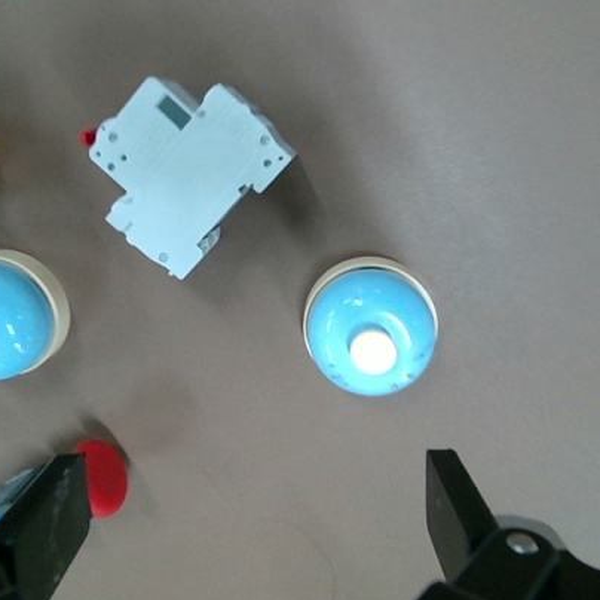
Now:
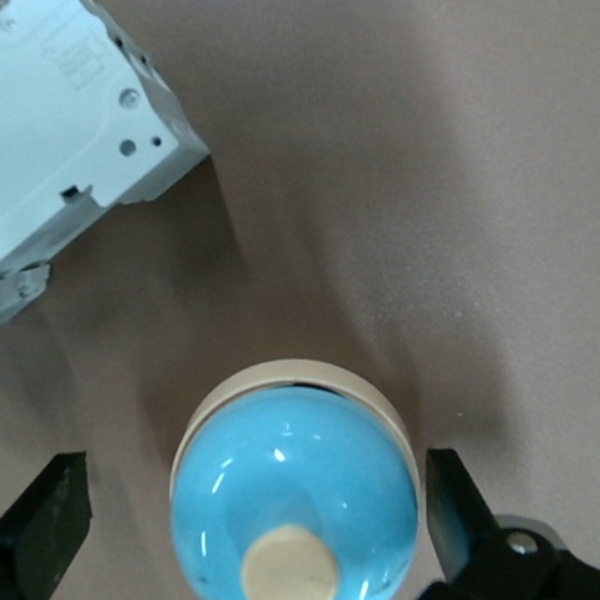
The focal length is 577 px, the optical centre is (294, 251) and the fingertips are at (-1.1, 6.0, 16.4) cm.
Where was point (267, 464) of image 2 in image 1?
[354, 306]
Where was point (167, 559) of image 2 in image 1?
[308, 371]
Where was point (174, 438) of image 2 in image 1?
[301, 309]
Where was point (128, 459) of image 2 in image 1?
[277, 325]
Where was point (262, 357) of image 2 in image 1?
[342, 258]
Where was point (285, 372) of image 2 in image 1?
[356, 263]
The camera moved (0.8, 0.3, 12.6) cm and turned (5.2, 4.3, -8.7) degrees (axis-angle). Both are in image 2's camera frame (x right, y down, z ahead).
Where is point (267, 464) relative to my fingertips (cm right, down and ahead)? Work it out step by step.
Match in image 1: (354, 306)
Lens distortion: small
Without the rotation = (354, 306) rotated by (-5.2, -4.3, 8.7) degrees = (298, 364)
Disparity in y = 364 - 464 = -100 px
Pixels from centre = 364 - 251 = 113 px
Depth = (focal length * move down - pixels from centre * move ahead) / disparity = (577 * 0.3 - 113 * 12.6) / (-100) = (173.1 - 1423.8) / (-100) = -1250.7 / (-100) = 12.5 cm
Right of the camera = (x - centre x) * depth / focal length = (267 - 294) * 12.5 / 577 = -0.6 cm
Down from the camera = (y - centre y) * depth / focal length = (464 - 251) * 12.5 / 577 = 4.6 cm
From the fingertips = (right, down, depth) - fingertips = (-0.6, 4.6, 12.5) - (-1.1, 6.0, 16.4) = (0.5, -1.4, -3.9) cm
If I closed now, would that point be between the fingertips? maybe
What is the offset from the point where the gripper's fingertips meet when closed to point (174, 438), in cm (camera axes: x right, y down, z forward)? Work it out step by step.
Match in image 1: (301, 309)
Lens distortion: small
Without the rotation = (301, 309) rotated by (-5.2, -4.3, 8.7) degrees = (245, 360)
Disparity in y = 360 - 438 = -78 px
Pixels from centre = 360 - 251 = 109 px
Depth = (focal length * move down - pixels from centre * move ahead) / disparity = (577 * 0.3 - 109 * 12.6) / (-78) = (173.1 - 1373.4) / (-78) = -1200.3 / (-78) = 15.4 cm
Right of the camera = (x - centre x) * depth / focal length = (174 - 294) * 15.4 / 577 = -3.2 cm
Down from the camera = (y - centre y) * depth / focal length = (438 - 251) * 15.4 / 577 = 5.0 cm
From the fingertips = (right, down, depth) - fingertips = (-3.2, 5.0, 15.4) - (-1.1, 6.0, 16.4) = (-2.1, -1.0, -1.0) cm
If I closed now, would that point be between the fingertips? maybe
